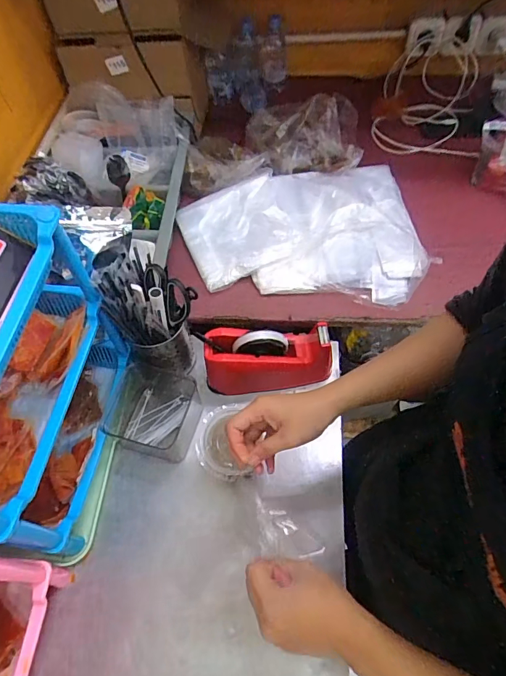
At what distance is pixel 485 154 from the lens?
0.870 metres

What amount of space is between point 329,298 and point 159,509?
17.62 inches

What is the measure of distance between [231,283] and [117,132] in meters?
0.415

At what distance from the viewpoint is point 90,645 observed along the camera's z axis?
0.519 m

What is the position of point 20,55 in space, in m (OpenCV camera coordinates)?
(-0.432, -0.524, 0.776)

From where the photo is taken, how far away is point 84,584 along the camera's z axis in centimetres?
56.0

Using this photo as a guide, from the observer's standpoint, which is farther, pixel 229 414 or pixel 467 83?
pixel 467 83

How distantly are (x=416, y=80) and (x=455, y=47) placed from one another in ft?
0.419

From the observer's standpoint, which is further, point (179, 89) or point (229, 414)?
point (179, 89)

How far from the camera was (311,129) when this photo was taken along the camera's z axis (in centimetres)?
90.4

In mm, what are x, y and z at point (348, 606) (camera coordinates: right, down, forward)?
(81, 225, 351)

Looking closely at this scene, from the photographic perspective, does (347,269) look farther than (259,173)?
No

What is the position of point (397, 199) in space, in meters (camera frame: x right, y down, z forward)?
(0.299, -0.285, 0.862)

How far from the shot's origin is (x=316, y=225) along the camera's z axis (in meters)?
0.789

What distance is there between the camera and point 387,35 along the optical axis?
4.093ft

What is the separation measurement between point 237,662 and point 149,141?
888 mm

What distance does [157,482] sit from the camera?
2.060 ft

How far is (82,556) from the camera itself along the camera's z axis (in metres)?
0.570

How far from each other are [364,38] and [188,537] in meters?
1.397

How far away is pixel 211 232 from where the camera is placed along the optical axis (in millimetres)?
826

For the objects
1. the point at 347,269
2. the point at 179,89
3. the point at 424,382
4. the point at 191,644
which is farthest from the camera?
the point at 179,89

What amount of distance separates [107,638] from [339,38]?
148.8 cm

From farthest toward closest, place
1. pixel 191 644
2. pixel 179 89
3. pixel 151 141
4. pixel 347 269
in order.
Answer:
1. pixel 179 89
2. pixel 151 141
3. pixel 347 269
4. pixel 191 644
